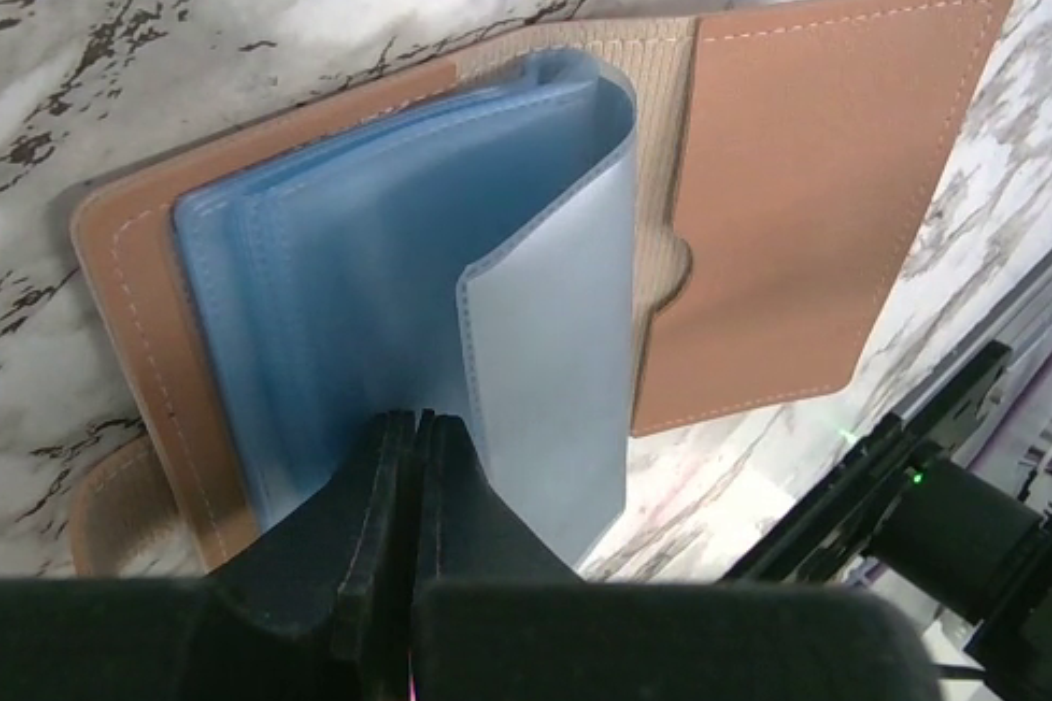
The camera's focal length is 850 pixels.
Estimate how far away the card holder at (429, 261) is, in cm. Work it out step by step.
Actual span ≈ 6.7 cm
Edge pixels: (192, 294), (628, 306)
Span in pixels = sqrt((628 - 192)^2 + (306 - 294)^2) = 436 px
Depth = focal length * actual span / span in pixels = 850 * 6.7 / 436 = 13.1 cm
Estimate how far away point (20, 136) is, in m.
0.095
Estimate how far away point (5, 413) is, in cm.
11.0
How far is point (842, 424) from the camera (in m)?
0.348
